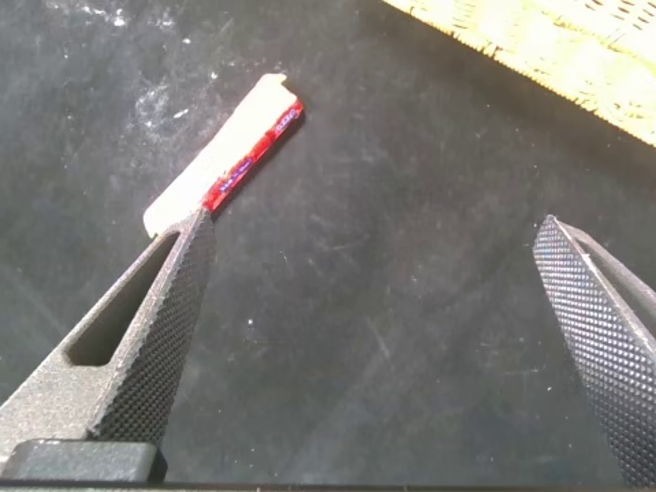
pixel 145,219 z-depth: 30.4 centimetres
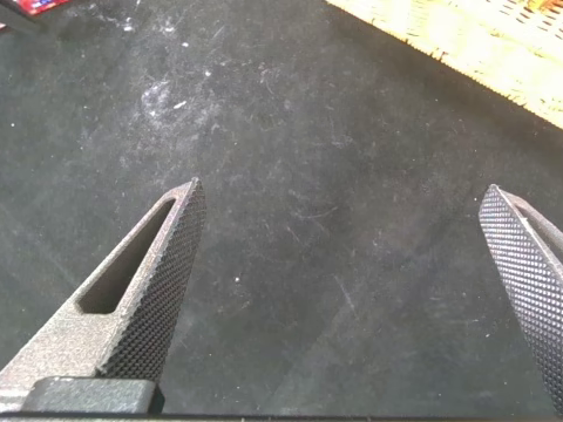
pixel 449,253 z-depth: 25.3 centimetres
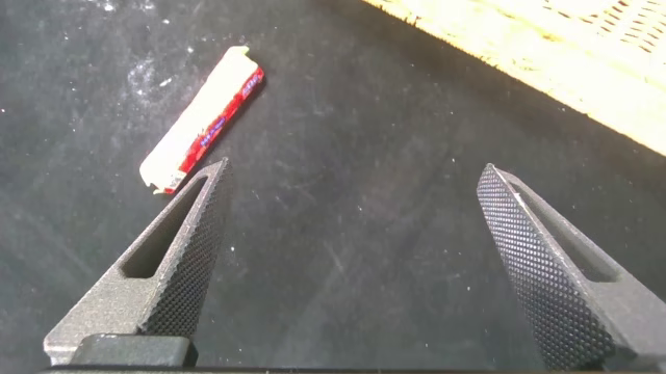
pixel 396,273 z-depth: 24.5 centimetres
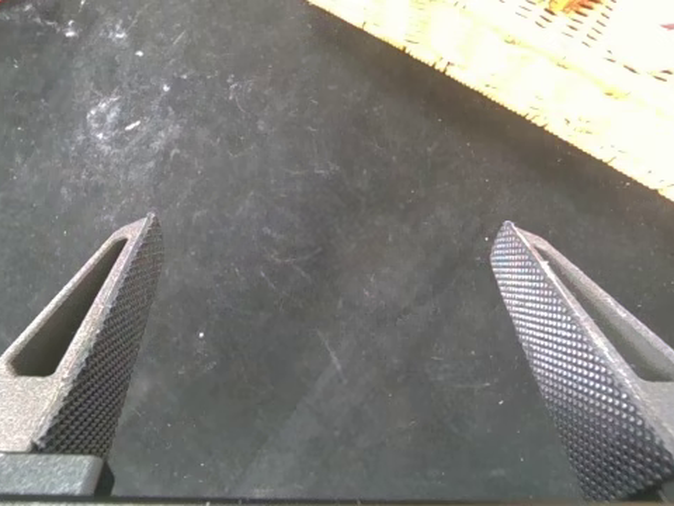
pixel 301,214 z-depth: 29.0 centimetres
